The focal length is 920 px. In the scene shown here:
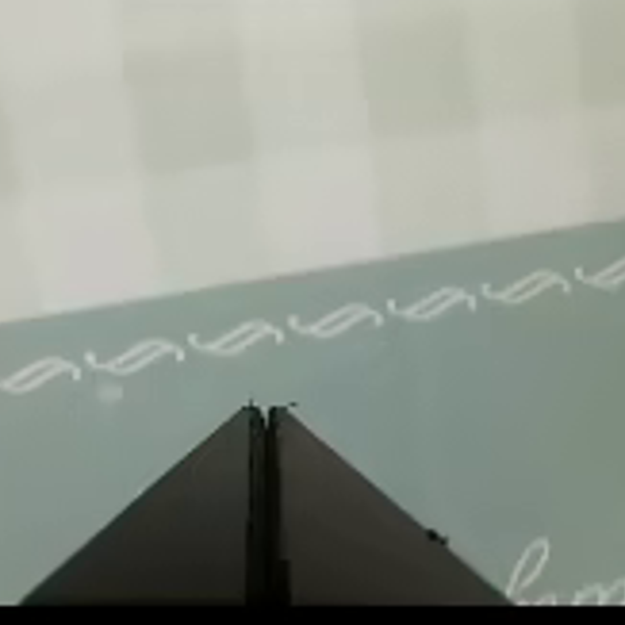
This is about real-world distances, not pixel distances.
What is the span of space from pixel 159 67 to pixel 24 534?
16.0 centimetres

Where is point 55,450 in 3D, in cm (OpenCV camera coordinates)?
(-8.5, 4.6, 30.2)

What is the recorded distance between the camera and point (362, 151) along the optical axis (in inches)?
12.19

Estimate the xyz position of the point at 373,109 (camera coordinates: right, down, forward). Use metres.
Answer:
(0.021, -0.068, 0.309)

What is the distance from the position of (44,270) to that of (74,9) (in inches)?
3.29

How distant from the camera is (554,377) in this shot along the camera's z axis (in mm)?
332

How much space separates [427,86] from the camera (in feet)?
1.021

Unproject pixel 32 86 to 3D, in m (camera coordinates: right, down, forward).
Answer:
(-0.089, -0.072, 0.288)

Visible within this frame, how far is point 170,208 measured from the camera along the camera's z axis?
0.300 m

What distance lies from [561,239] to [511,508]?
0.320ft

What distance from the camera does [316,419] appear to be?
317mm

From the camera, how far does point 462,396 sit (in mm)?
327

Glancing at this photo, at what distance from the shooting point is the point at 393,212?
314 mm

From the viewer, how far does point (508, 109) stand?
31.7 centimetres

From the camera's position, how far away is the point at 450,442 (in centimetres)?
32.8

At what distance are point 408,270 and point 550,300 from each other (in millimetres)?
53

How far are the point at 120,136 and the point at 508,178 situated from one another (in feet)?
0.434

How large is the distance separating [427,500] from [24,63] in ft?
0.657
